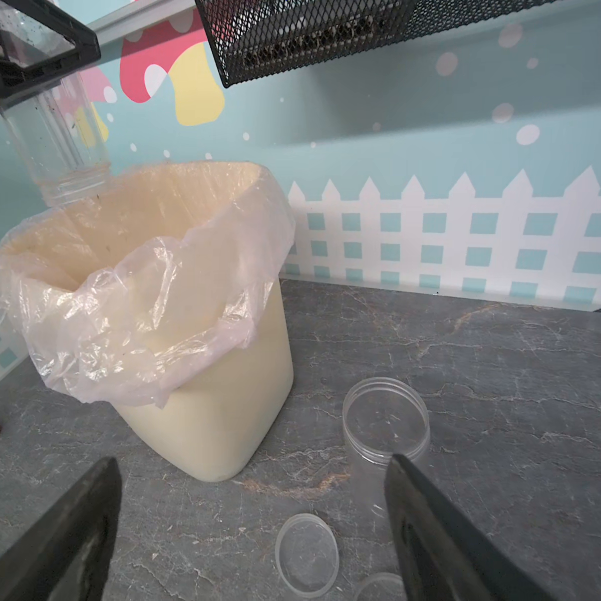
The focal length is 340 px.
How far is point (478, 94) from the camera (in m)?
0.399
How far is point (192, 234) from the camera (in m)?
0.216
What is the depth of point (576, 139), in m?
0.382
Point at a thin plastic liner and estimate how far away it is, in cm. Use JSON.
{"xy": [129, 280], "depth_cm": 19.2}
